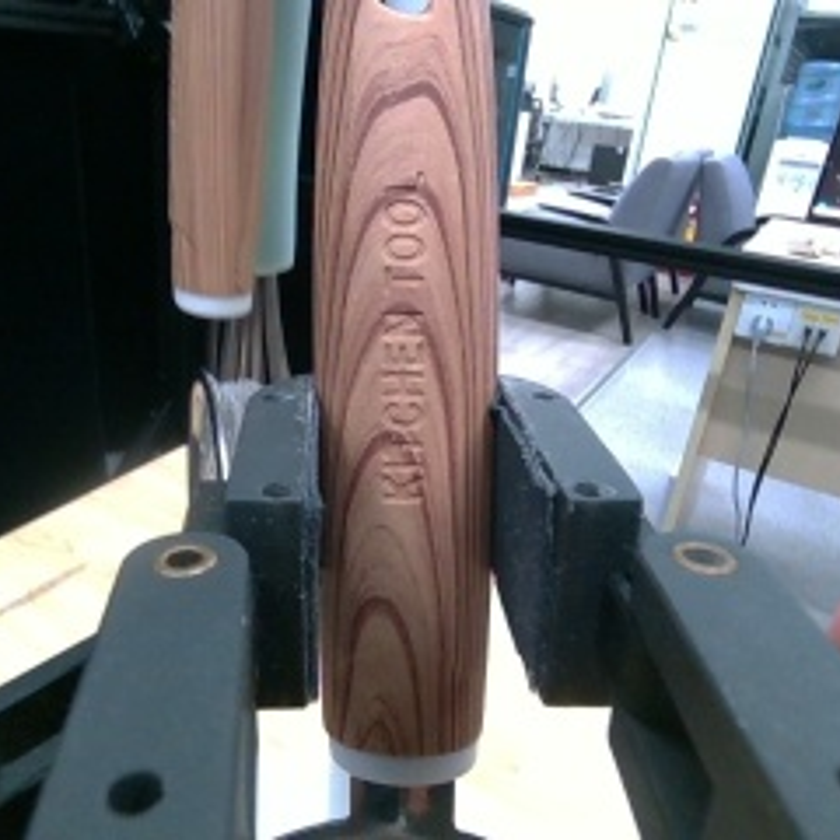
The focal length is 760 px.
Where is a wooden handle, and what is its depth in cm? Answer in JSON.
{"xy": [404, 166], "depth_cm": 9.6}
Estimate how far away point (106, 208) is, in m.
1.367
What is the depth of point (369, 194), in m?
0.097
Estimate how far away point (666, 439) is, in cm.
235.8
